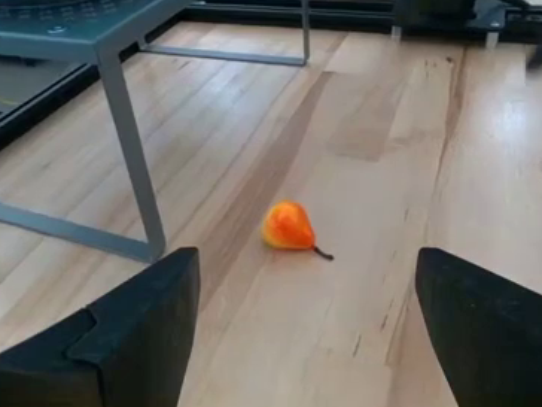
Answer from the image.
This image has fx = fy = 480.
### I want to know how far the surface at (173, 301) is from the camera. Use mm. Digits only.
86

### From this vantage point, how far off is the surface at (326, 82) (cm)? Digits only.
50

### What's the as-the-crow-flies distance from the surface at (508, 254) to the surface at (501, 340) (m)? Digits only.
0.26

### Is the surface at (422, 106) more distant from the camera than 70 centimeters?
nope

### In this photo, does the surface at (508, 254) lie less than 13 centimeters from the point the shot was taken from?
nope

